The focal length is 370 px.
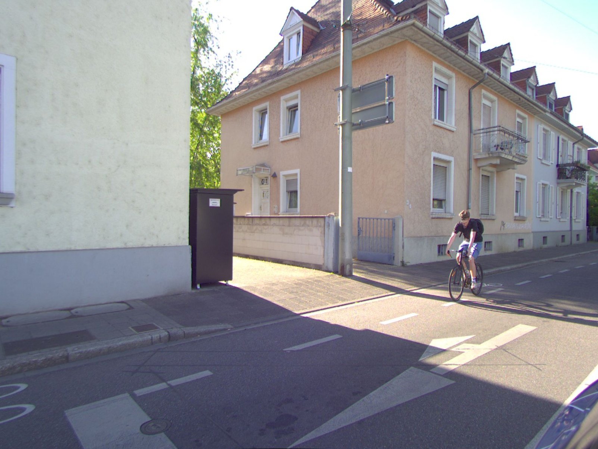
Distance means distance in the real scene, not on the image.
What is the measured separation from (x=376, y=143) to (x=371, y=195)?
69.4 inches

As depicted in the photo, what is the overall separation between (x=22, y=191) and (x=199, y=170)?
22.5 metres

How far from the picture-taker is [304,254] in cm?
1082

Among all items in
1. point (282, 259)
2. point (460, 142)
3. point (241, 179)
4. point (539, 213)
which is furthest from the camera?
point (539, 213)

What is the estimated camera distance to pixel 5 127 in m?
5.15

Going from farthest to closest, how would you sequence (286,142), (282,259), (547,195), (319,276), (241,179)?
(547,195) → (241,179) → (286,142) → (282,259) → (319,276)

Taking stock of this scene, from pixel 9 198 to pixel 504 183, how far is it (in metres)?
18.9

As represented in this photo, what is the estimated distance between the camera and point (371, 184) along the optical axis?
13253mm

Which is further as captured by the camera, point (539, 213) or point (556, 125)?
point (556, 125)

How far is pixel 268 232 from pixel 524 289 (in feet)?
23.3

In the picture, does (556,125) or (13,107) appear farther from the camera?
(556,125)

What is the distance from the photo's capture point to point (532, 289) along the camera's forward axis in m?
8.85

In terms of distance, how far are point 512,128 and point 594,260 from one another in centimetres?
620

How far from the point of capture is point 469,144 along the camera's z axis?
15.3 metres

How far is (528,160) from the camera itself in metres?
20.1

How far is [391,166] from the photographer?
41.6ft

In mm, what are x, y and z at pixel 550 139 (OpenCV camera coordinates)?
(15133, -4939, 23043)

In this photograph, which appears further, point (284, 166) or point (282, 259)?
point (284, 166)

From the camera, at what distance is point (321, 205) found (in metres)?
15.0

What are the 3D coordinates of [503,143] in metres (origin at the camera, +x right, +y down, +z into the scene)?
(8.18, -3.12, 15.23)

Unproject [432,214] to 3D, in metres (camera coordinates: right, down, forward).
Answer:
(4.75, -0.36, 13.47)

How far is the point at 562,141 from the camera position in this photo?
24177 millimetres

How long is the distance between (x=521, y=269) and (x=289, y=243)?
764cm
